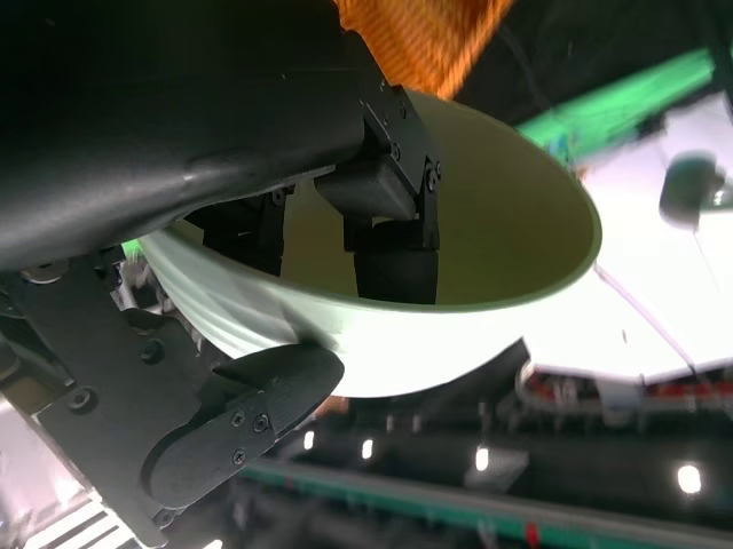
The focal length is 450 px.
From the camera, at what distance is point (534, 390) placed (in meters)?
4.86

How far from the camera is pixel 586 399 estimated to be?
4428mm

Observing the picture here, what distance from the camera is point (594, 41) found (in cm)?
66.2

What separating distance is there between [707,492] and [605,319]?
2.08 metres

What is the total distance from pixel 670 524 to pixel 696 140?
101.11 inches

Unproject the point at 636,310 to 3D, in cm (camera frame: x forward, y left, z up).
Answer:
(189.8, -111.1, -15.1)

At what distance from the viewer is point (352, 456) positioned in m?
5.12

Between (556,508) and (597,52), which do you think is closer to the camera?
(597,52)

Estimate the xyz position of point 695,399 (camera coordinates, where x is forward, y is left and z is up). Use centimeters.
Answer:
(379.2, -274.0, -106.7)

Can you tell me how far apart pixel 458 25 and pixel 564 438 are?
4462mm

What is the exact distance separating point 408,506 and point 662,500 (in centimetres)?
199.5

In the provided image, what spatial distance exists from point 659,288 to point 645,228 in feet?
0.85

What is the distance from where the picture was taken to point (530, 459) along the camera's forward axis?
4013 millimetres

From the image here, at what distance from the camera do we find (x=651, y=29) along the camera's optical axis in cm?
60.9

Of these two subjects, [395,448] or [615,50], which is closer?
[615,50]

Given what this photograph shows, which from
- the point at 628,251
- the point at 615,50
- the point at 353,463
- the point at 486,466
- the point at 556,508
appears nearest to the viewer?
the point at 615,50

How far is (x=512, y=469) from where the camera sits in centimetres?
400.3

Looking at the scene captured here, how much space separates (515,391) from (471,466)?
3.555 ft

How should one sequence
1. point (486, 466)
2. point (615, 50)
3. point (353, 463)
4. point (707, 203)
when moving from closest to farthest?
1. point (615, 50)
2. point (707, 203)
3. point (486, 466)
4. point (353, 463)

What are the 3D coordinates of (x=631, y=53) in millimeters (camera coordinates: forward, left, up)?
(634, -366, 318)

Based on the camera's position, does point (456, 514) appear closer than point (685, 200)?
No

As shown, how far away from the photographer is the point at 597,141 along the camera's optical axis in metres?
1.08

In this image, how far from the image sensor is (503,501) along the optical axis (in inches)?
137.96
